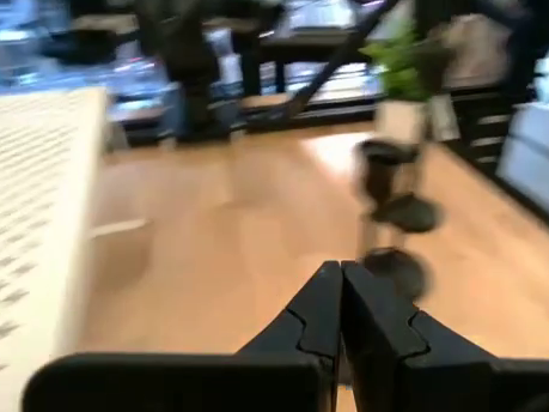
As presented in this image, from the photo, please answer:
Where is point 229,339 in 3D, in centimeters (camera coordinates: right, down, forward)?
(-3.6, 10.6, 31.0)

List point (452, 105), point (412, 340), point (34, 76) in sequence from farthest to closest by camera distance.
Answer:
point (34, 76) > point (452, 105) > point (412, 340)

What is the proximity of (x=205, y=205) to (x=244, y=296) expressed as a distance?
0.513ft

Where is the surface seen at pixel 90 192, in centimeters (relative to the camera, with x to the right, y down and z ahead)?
(-10.0, -0.7, 21.8)

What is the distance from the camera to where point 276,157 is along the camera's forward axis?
1.844 feet

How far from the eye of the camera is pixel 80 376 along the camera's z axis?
0.120 ft

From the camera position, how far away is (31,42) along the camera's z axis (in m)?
2.533

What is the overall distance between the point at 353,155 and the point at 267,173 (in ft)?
0.438

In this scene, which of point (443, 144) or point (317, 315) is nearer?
point (317, 315)

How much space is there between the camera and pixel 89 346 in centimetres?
31.1

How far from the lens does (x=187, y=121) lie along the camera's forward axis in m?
0.609

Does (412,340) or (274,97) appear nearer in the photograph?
(412,340)

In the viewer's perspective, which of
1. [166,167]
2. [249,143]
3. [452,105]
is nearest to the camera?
[166,167]

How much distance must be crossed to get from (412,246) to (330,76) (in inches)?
12.93

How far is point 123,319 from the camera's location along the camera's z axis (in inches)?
13.12

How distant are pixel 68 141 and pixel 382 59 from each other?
1.400 ft

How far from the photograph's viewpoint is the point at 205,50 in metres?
0.543

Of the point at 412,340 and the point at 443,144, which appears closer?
the point at 412,340

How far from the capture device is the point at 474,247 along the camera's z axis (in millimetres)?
388

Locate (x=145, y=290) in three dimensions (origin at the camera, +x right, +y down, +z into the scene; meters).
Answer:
(-0.116, 0.076, 0.358)

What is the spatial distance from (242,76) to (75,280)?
900mm

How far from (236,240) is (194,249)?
4.4 centimetres

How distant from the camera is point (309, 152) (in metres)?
0.574
